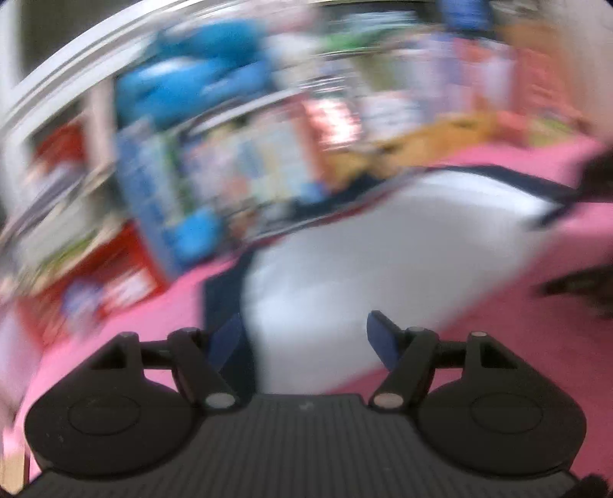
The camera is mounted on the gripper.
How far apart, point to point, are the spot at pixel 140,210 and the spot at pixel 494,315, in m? Roughly 0.490 metres.
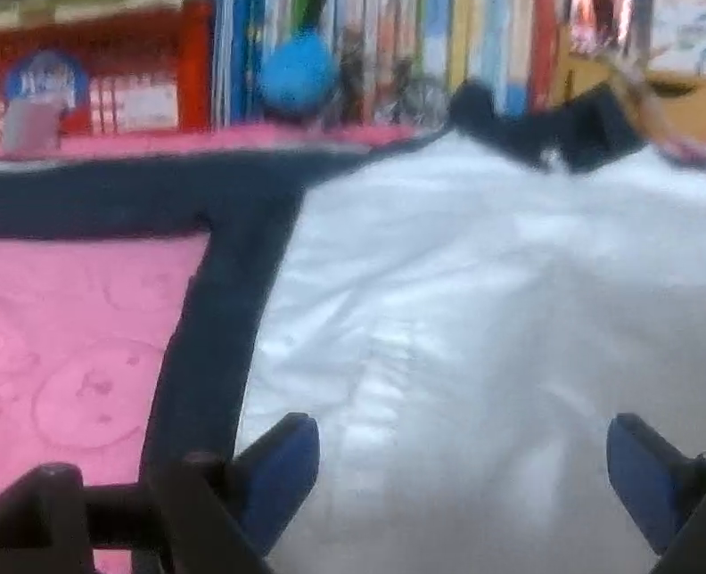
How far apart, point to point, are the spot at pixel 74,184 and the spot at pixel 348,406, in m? Roughly 0.345 metres.
